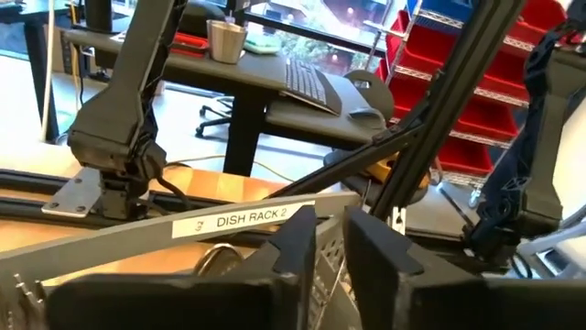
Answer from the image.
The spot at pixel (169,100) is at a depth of 277.4cm.
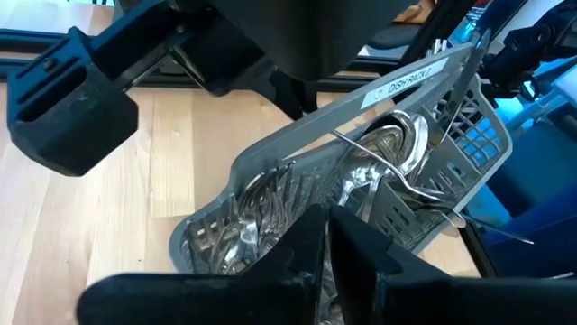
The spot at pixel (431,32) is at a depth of 40.6cm.
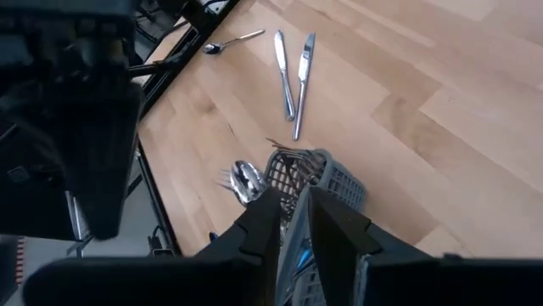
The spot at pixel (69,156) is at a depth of 13.8cm.
